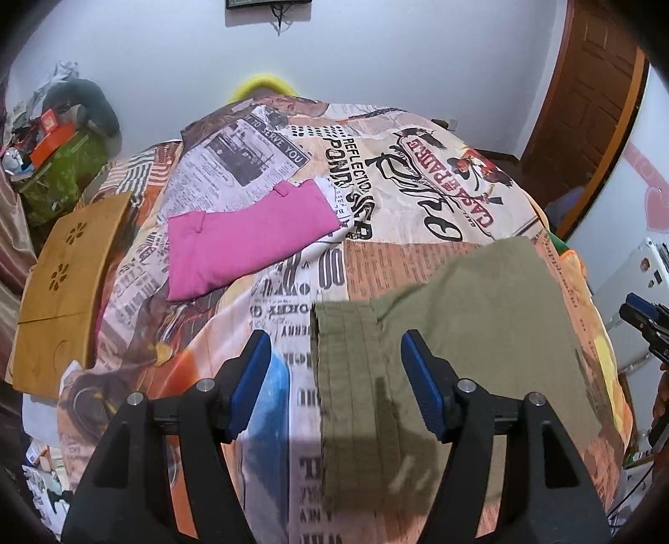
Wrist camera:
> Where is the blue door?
The door isn't blue; it is brown and stands at the upper right.
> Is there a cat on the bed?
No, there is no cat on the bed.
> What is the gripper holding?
Nothing
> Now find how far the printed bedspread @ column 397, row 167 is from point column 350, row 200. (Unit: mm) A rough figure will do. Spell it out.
one hundred seventy-one millimetres
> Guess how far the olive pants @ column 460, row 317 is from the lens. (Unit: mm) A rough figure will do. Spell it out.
two hundred thirty-eight millimetres
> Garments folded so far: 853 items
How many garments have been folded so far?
853 items
